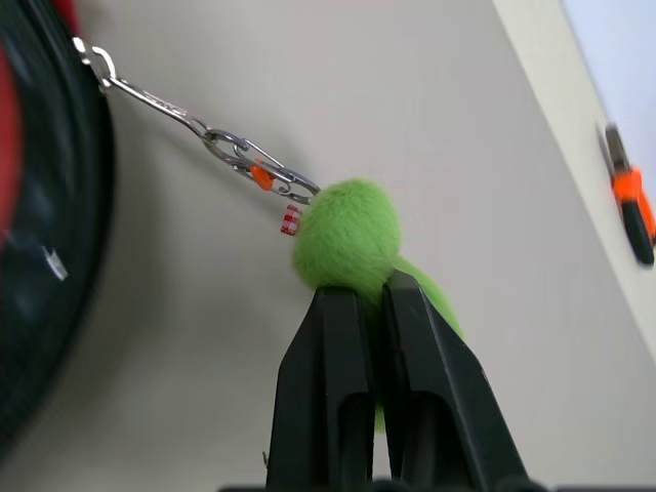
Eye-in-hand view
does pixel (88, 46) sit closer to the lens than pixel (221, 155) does yes
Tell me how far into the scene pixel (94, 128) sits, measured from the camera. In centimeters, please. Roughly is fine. 10 centimetres
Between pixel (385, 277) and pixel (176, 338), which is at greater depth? pixel (176, 338)
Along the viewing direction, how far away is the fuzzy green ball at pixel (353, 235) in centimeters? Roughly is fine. 8 centimetres
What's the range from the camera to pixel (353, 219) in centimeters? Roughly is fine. 8 centimetres
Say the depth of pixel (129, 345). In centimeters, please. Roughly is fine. 9 centimetres
